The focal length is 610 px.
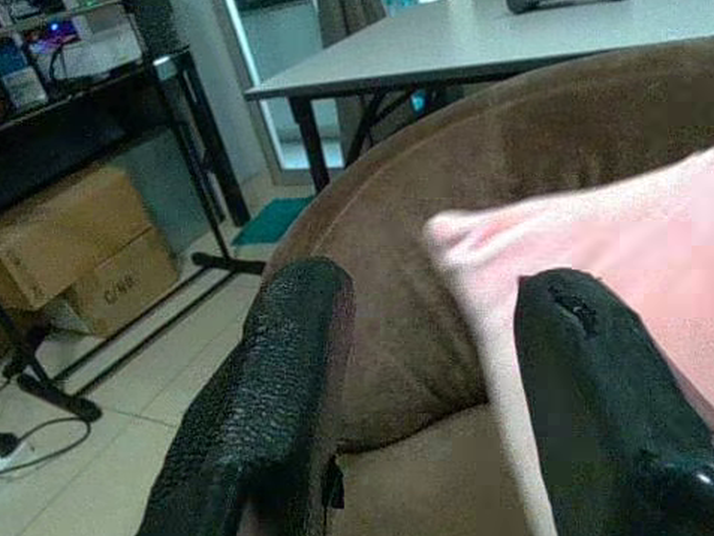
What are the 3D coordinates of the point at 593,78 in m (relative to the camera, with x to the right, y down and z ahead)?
(0.260, -0.208, 0.648)

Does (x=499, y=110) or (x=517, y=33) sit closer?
(x=499, y=110)

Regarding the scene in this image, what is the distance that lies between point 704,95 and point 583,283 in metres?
0.597

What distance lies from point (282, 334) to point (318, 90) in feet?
3.036

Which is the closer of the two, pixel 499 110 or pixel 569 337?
pixel 569 337

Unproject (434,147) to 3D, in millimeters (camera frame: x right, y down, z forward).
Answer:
(91, -140, 699)

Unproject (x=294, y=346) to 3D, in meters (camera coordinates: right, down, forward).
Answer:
(-0.007, 0.009, 0.070)

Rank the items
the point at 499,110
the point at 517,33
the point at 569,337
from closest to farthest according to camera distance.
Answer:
the point at 569,337
the point at 499,110
the point at 517,33

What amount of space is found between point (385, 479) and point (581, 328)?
64.4 centimetres

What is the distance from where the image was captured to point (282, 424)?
0.203 ft

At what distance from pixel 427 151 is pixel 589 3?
49.0 cm

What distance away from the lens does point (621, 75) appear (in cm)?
63.0

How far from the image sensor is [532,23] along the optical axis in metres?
0.930

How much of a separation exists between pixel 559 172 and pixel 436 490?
1.189 ft

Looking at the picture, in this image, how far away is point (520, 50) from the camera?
2.655 feet

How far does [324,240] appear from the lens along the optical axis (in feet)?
2.259

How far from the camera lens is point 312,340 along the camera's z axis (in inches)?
2.87

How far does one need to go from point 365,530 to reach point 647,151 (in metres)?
0.476

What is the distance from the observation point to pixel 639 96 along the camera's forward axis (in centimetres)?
60.7

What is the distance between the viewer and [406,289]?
69.1 centimetres

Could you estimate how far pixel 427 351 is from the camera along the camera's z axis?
2.331 feet

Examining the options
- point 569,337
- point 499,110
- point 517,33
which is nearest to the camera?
point 569,337

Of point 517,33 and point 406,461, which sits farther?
point 517,33
